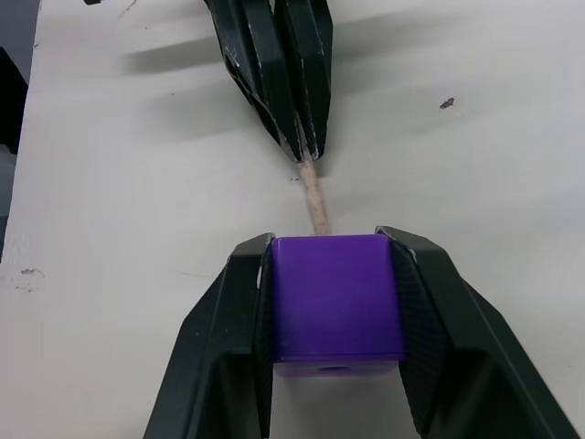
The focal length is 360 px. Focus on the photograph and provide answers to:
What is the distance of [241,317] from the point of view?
0.063 metres

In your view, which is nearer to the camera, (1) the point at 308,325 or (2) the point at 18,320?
(1) the point at 308,325

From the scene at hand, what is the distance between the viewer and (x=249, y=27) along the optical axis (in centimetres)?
10.6

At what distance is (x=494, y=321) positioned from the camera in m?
0.061

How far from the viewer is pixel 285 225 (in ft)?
0.373

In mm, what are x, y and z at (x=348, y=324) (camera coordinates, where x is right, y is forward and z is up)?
(12, 74, -22)

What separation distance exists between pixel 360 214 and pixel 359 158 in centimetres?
2.1

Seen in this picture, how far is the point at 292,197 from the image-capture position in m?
0.118

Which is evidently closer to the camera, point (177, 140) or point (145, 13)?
point (177, 140)

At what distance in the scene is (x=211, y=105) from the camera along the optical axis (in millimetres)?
137

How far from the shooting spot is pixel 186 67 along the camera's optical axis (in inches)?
5.81

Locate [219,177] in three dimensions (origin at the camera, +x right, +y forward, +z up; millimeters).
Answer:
(-25, 122, 13)

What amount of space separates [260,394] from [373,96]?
4.45 inches

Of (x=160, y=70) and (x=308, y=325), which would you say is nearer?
(x=308, y=325)

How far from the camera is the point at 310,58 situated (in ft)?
0.348

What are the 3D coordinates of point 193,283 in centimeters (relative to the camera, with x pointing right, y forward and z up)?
(-3.0, 10.7, -2.0)

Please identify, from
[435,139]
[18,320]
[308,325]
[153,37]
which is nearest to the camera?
[308,325]

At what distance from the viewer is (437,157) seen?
0.124 metres

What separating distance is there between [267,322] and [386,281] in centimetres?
2.8

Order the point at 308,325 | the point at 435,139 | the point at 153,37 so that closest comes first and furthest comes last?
the point at 308,325, the point at 435,139, the point at 153,37

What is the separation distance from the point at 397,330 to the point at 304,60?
7.9cm

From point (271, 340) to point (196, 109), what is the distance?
3.85 inches
